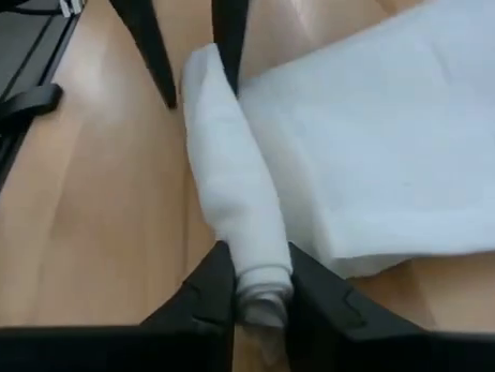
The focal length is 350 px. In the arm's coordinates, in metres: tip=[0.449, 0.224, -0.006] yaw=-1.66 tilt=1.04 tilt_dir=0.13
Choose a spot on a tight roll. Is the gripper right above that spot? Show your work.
Tight roll: pixel (231, 204)
Spot straight below the gripper: (260, 253)
Gap right in the picture ~ -0.003 m
Gap up in the picture ~ 0.007 m
Picture right, in the arm's axes = (cos(yaw), sin(yaw)) = (cos(-1.66), sin(-1.66)) = (-0.089, -0.996)
Picture up, in the arm's axes = (-sin(yaw), cos(yaw)) = (0.996, -0.089)
Move = gap right * picture right + gap up * picture up = -0.003 * (-0.089, -0.996) + 0.007 * (0.996, -0.089) = (0.007, 0.002) m
Target = tip + move = (0.449, 0.224) + (0.007, 0.002) = (0.456, 0.226) m
Distance to move = sqrt(0.007**2 + 0.002**2) = 0.007 m
Lined up (within 0.02 m)? 0.007 < 0.02, so yes
